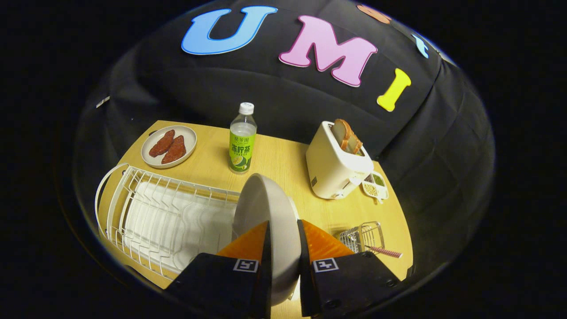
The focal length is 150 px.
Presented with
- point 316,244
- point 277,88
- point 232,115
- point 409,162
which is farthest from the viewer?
point 409,162

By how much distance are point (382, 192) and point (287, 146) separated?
433 mm

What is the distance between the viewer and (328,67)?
394 mm

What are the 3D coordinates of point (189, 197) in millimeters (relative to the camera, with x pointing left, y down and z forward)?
(218, 83, 265)

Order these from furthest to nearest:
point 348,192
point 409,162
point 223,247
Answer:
1. point 409,162
2. point 348,192
3. point 223,247

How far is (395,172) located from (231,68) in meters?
1.158

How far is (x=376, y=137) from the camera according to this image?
729 mm

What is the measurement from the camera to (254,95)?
0.459 meters

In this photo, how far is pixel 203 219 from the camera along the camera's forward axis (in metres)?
0.246

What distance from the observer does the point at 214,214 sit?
263 millimetres

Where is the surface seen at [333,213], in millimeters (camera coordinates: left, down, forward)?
(-128, 155, 369)

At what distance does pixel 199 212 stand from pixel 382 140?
3.223 ft

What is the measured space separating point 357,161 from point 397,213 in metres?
0.390

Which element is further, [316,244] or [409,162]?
[409,162]

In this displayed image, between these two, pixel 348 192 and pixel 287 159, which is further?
pixel 287 159

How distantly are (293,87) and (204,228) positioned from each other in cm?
55.2

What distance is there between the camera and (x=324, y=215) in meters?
0.359

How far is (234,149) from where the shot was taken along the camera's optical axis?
1.014 feet

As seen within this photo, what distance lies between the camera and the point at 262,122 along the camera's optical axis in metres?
0.559

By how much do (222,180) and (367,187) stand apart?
47.9cm

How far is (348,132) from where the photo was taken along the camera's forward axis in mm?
329

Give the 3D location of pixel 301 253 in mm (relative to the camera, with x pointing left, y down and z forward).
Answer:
(-10, 69, 81)

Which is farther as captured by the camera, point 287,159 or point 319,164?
point 287,159
